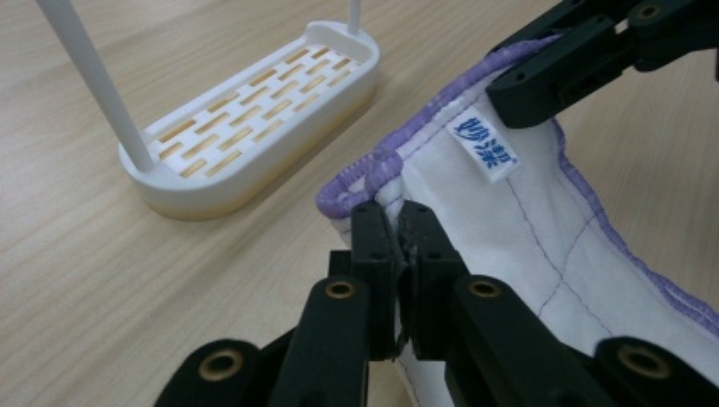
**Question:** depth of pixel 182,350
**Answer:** The camera is 14.2 centimetres from pixel 182,350.

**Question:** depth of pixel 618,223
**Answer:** The camera is 20.1 centimetres from pixel 618,223.

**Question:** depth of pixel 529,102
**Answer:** The camera is 10.4 centimetres from pixel 529,102.

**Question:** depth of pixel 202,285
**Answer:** The camera is 15.8 centimetres from pixel 202,285.

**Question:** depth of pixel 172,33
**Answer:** The camera is 26.8 centimetres from pixel 172,33.

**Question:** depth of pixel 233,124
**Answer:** The camera is 20.1 centimetres from pixel 233,124.

